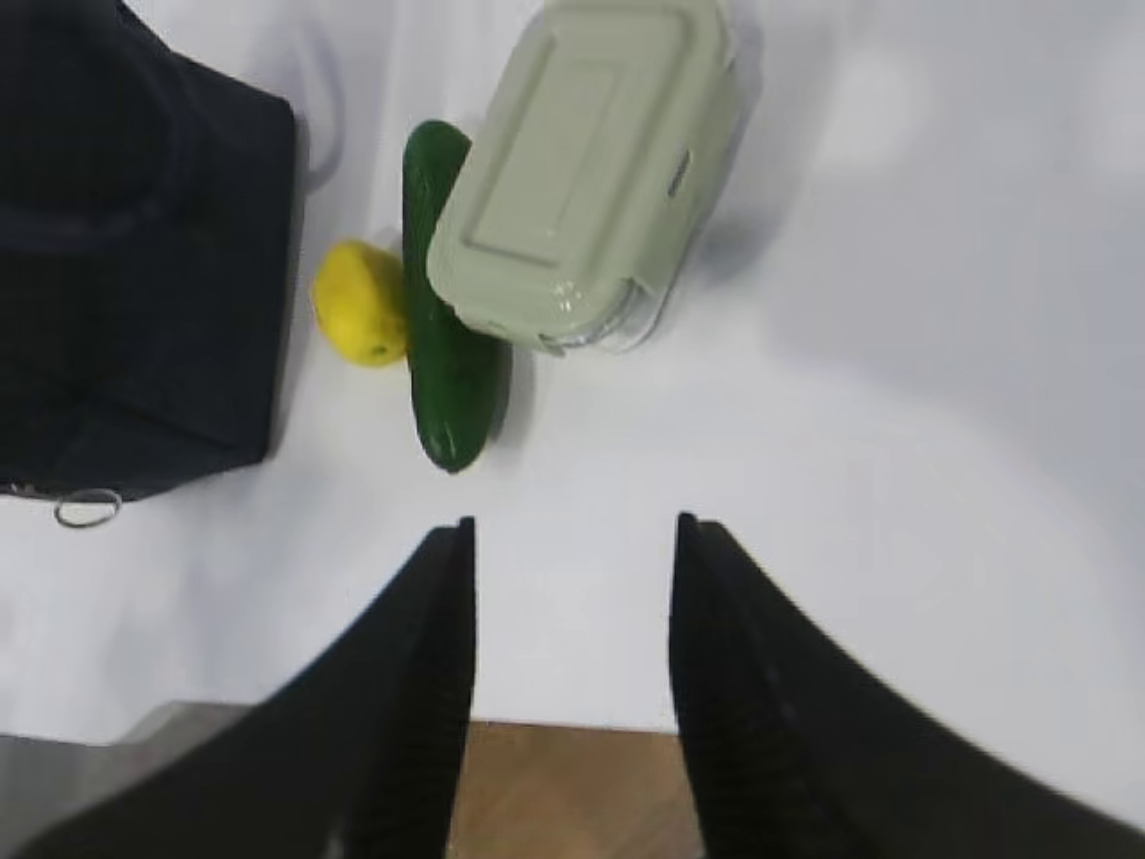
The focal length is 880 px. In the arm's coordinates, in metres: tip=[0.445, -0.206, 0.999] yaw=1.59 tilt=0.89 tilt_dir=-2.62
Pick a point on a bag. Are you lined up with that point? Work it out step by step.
Bag: at (149, 165)
Spot straight below the gripper: (872, 642)
Error right in the image ≈ -0.286 m
Error up in the image ≈ 0.223 m
Image right, in the arm's axes = (cos(yaw), sin(yaw)) = (cos(1.59), sin(1.59)) = (-0.019, 1.000)
Image up, in the arm's axes = (-sin(yaw), cos(yaw)) = (-1.000, -0.019)
Move = error right · image right + error up · image up = -0.286 · (-0.019, 1.000) + 0.223 · (-1.000, -0.019) = (-0.218, -0.290) m
Target = tip + move = (0.445, -0.206) + (-0.218, -0.290) = (0.227, -0.496) m
Distance to move = √((-0.218)² + (-0.290)²) = 0.363 m
Lined up (within 0.02 m)? 0.363 ≥ 0.02, so no
